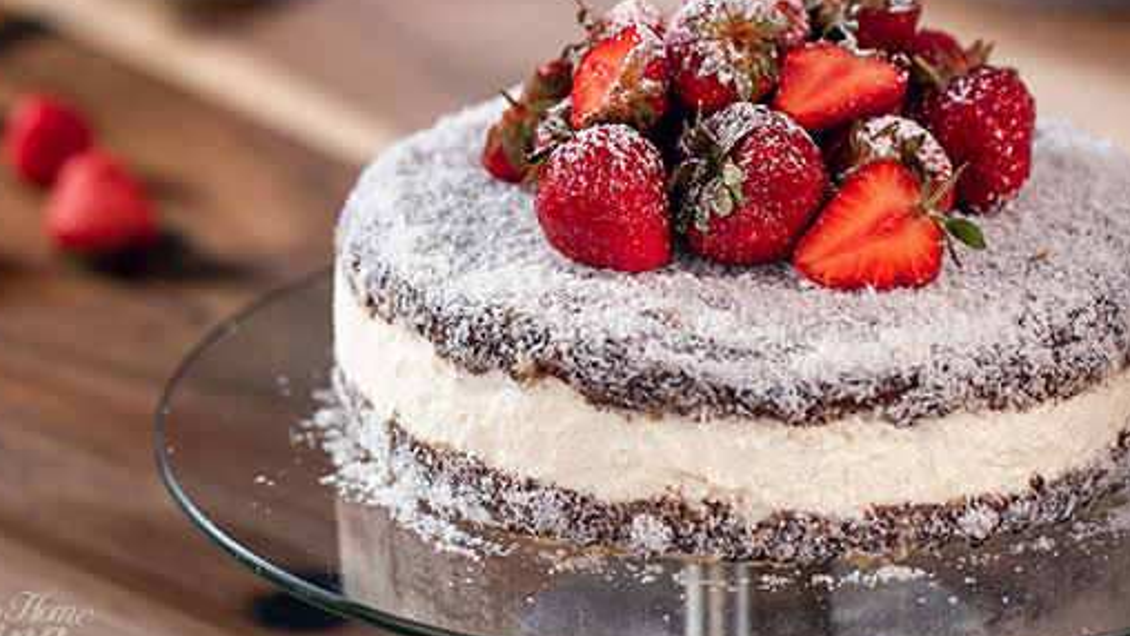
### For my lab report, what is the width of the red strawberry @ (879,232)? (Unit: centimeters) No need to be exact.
Around 3cm across.

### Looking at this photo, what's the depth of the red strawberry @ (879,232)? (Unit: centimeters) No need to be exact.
67cm or so.

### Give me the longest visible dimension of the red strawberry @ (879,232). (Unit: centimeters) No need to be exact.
Around 4cm, longest side.

